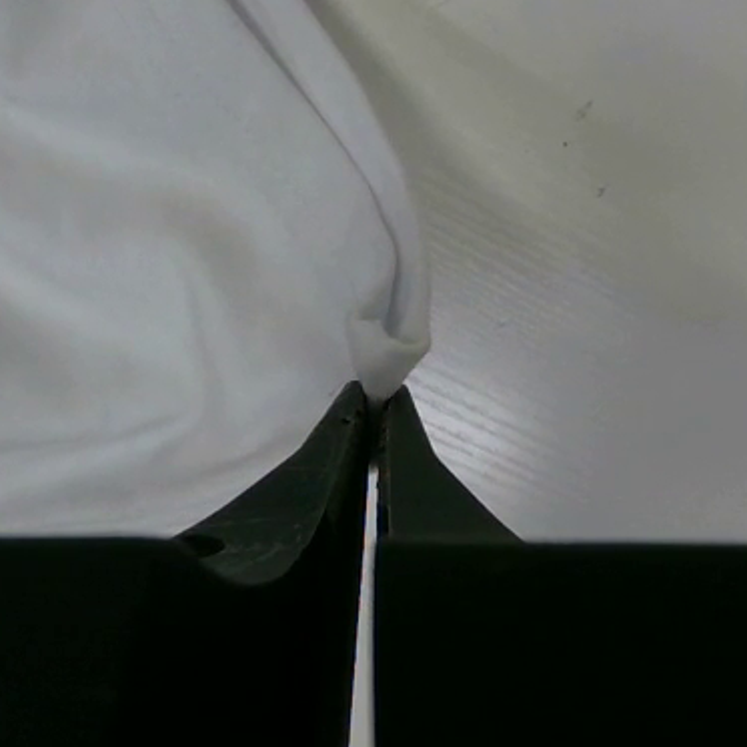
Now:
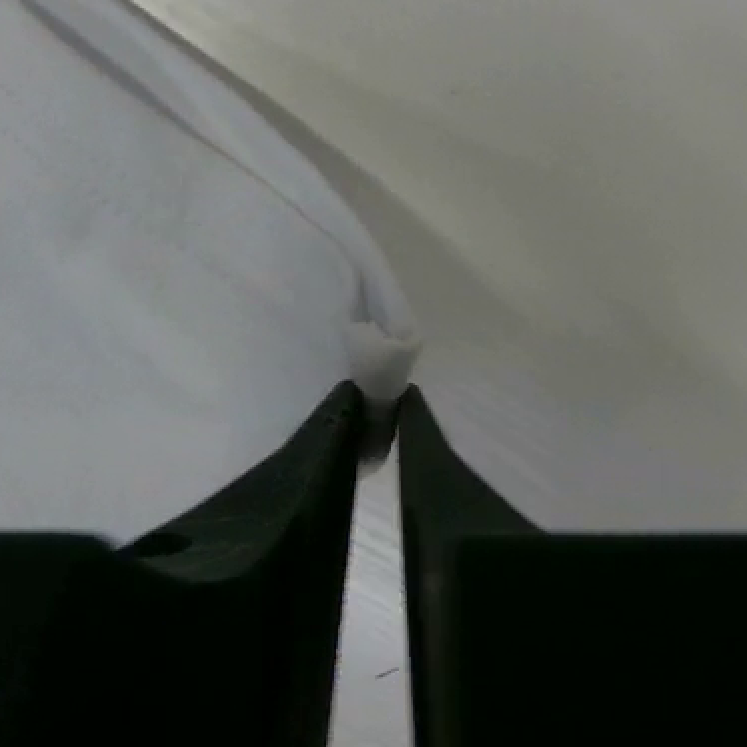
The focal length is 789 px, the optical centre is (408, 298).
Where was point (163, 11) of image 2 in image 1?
out of view
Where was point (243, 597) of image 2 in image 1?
on the gripper
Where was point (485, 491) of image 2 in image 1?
on the gripper
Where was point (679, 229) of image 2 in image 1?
out of view
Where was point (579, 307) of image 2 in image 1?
out of view
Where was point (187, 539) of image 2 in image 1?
on the gripper
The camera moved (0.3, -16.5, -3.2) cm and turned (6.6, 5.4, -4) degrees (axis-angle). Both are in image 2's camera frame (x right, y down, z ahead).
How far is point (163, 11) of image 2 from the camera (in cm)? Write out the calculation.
Match in image 1: out of view, so can't triangulate
Estimated depth ≈ 17.5 cm
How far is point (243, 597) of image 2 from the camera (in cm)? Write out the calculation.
Match in image 1: it moves with the camera, so can't triangulate
Estimated depth ≈ 5.6 cm
